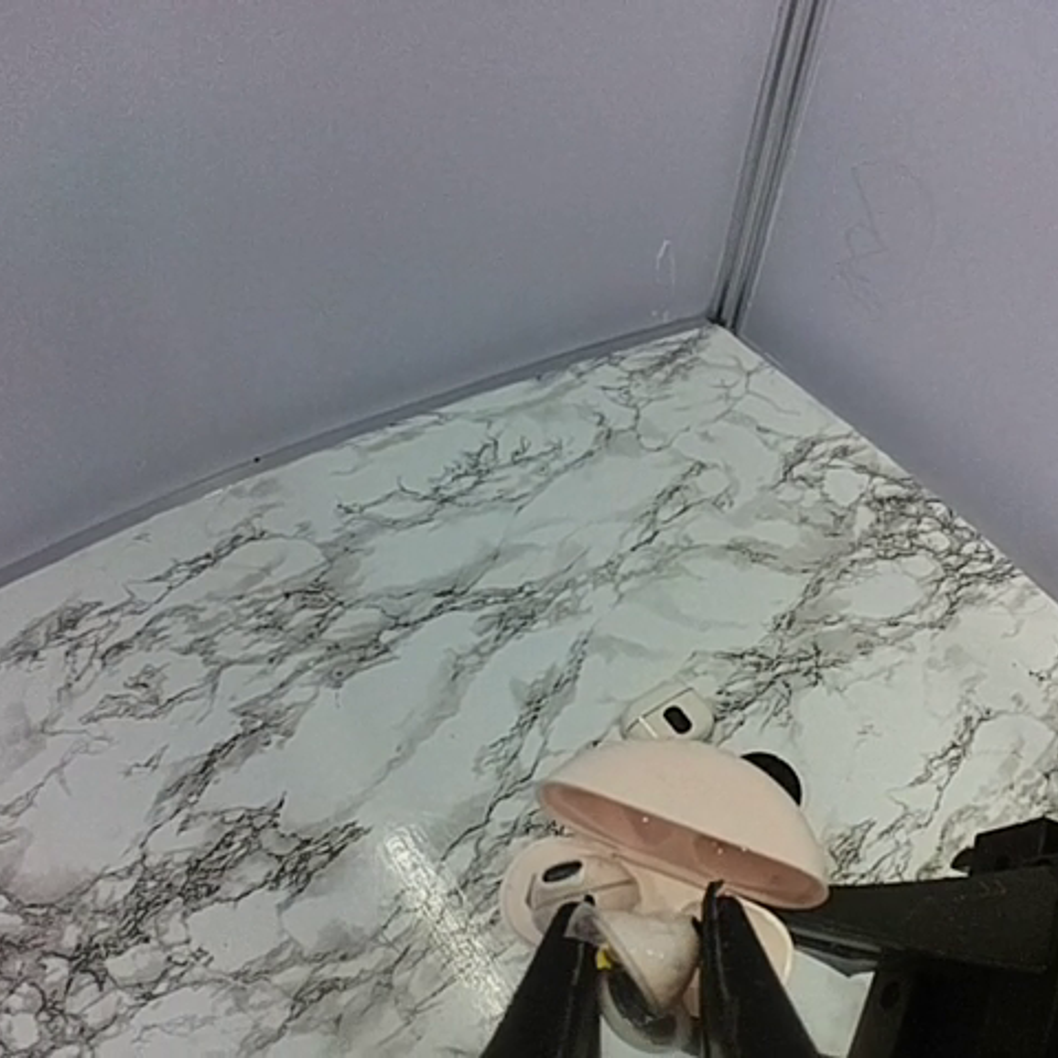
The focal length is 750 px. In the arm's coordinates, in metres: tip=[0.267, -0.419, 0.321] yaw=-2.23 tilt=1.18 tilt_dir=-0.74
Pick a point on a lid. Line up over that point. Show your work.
Lid: pixel (684, 810)
Where the gripper would land: (640, 942)
Offset right in the image ~ 0.005 m
Offset up in the image ~ 0.019 m
Image right, in the arm's axes = (cos(yaw), sin(yaw)) = (cos(-2.23), sin(-2.23)) = (-0.612, -0.790)
Image up, in the arm's axes = (-sin(yaw), cos(yaw)) = (0.790, -0.612)
Move = offset right * image right + offset up * image up = 0.005 * (-0.612, -0.790) + 0.019 * (0.790, -0.612) = (0.012, -0.016) m
New position = tip + move = (0.267, -0.419) + (0.012, -0.016) = (0.279, -0.435) m
Length of the move = sqrt(0.012**2 + (-0.016)**2) = 0.02000 m
Lined up before moving (within 0.02 m)? 0.02000 >= 0.02, so no
